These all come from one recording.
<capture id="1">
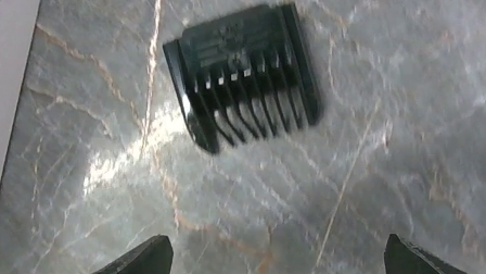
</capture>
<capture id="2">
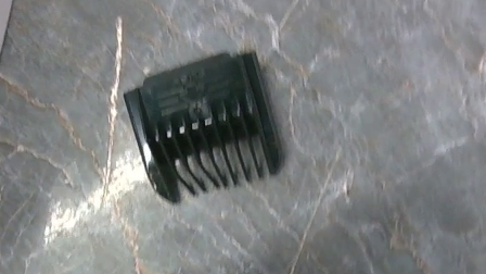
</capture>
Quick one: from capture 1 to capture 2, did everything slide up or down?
down
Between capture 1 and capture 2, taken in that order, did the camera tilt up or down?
up
